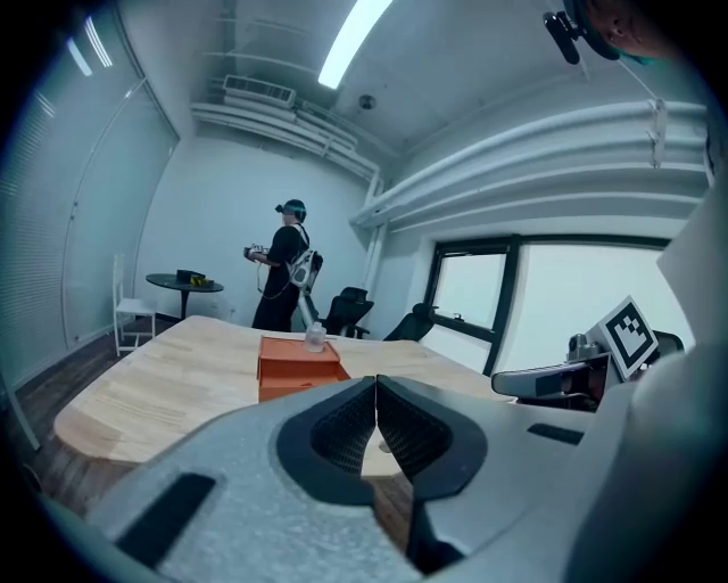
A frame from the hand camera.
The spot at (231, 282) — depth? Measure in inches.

72.5 in

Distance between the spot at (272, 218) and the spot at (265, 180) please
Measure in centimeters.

55.3 cm

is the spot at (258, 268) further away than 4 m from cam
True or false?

false

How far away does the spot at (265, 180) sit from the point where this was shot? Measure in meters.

1.881 m

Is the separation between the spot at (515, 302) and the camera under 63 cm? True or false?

false

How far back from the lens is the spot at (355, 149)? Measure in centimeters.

215.2 cm

